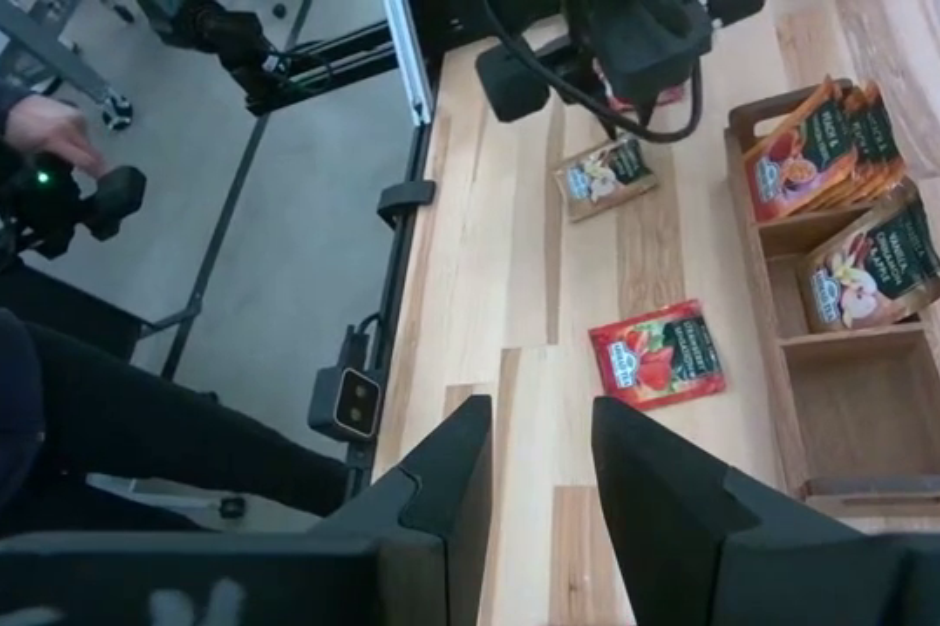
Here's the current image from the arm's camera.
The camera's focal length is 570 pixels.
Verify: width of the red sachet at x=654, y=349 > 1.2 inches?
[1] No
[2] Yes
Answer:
2
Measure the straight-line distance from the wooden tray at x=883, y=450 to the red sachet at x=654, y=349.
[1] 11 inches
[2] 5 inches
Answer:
2
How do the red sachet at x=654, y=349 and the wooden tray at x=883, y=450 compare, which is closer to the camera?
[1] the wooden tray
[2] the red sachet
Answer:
1
